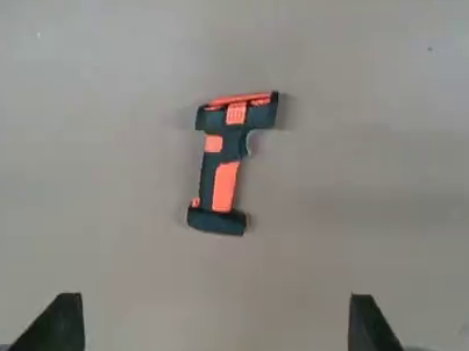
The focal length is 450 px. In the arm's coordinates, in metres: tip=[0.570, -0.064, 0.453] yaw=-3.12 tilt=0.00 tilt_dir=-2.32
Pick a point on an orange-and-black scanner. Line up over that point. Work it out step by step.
Orange-and-black scanner: pixel (226, 120)
Spot straight below the gripper: (241, 152)
Offset right in the picture ~ -0.020 m
Offset up in the picture ~ 0.042 m
Picture right, in the arm's axes = (cos(yaw), sin(yaw)) = (cos(-3.12), sin(-3.12)) = (-1.000, -0.022)
Picture up, in the arm's axes = (-sin(yaw), cos(yaw)) = (0.022, -1.000)
Move = offset right * picture right + offset up * picture up = -0.020 * (-1.000, -0.022) + 0.042 * (0.022, -1.000) = (0.021, -0.042) m
Goal = tip + move = (0.570, -0.064) + (0.021, -0.042) = (0.591, -0.106) m
Length of the move = sqrt(0.021**2 + (-0.042)**2) = 0.047 m
Lined up to begin with (within 0.02 m)? 0.047 >= 0.02, so no
